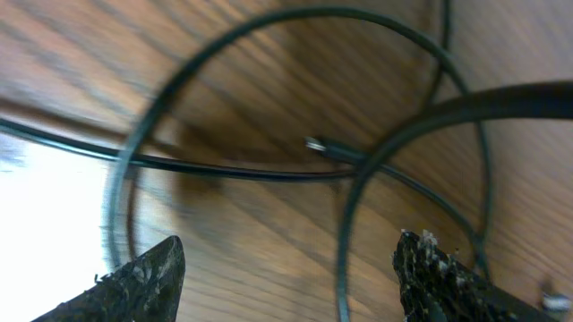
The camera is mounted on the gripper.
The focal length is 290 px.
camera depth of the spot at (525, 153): 7 inches.
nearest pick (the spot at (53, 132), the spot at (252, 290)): The spot at (53, 132).
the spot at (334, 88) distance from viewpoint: 5 inches.
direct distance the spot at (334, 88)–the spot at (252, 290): 4 inches.
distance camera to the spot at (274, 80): 5 inches.
